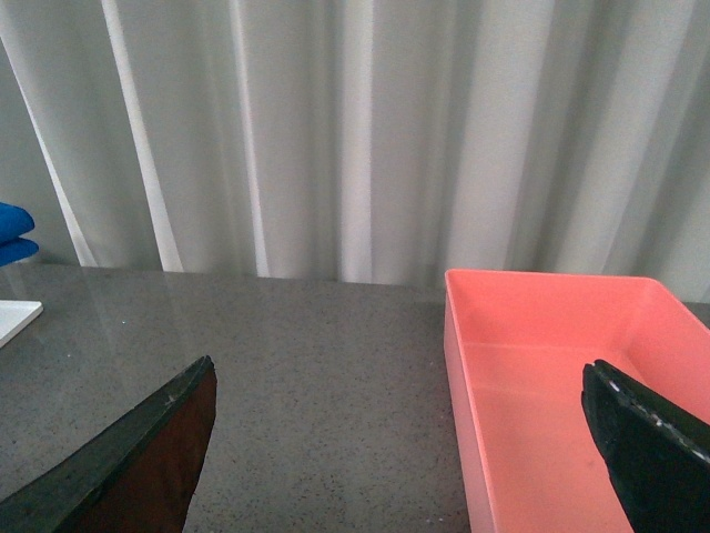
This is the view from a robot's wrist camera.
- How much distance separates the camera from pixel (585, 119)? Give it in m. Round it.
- 0.56 m from the camera.
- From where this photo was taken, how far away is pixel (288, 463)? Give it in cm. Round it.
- Its depth is about 40 cm.
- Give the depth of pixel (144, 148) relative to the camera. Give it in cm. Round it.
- It's roughly 60 cm from the lens.
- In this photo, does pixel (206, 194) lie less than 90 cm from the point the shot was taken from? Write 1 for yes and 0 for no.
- 1
